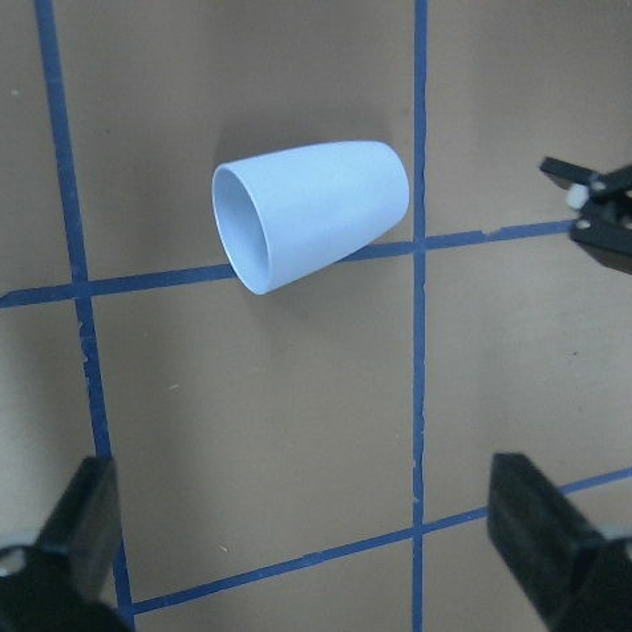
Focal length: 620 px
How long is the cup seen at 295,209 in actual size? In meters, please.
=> about 0.119 meters
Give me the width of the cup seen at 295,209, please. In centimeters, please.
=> about 7.0 centimeters
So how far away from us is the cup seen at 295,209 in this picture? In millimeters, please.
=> about 341 millimeters
